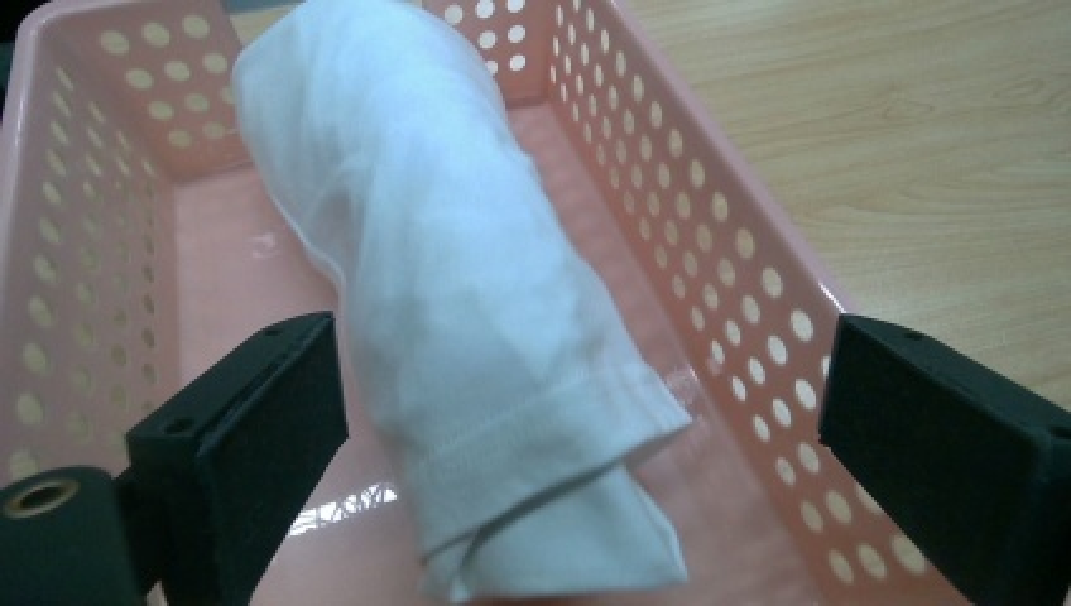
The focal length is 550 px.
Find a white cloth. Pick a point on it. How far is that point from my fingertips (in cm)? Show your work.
Where the fingertips would meet: at (582, 339), depth ≈ 11.4 cm
White cloth: at (468, 314), depth ≈ 13.4 cm
Forward = object depth − fingertip depth = 13.4 − 11.4 = 2.0 cm
Right of the fingertips ≈ -2.6 cm
Down from the fingertips ≈ -0.5 cm
Distance = √(forward² + right² + down²) = √(2.0² + (-2.6)² + (-0.5)²) = 3.3 cm
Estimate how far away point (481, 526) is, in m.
0.131
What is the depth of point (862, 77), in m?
0.314
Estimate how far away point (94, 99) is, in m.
0.215
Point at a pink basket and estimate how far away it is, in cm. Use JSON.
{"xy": [706, 238], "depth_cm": 18.7}
